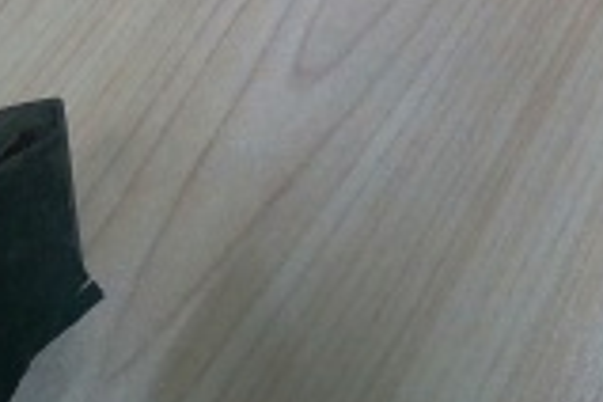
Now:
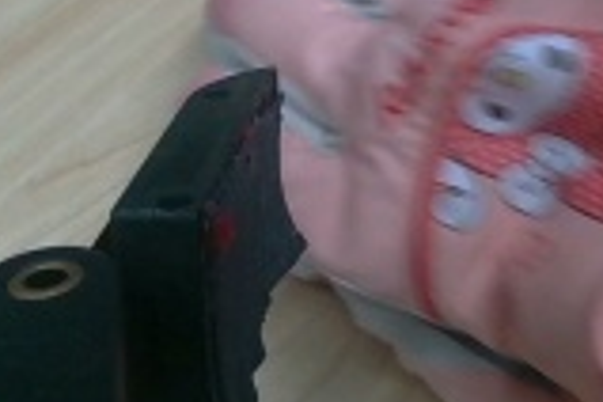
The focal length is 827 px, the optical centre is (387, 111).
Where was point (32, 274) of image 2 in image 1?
on the gripper
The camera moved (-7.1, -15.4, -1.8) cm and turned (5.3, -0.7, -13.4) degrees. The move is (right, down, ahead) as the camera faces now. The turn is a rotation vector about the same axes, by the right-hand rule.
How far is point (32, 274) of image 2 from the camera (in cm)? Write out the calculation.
Same point in image 1: it moves with the camera, so can't triangulate
Depth by eye: about 7.2 cm
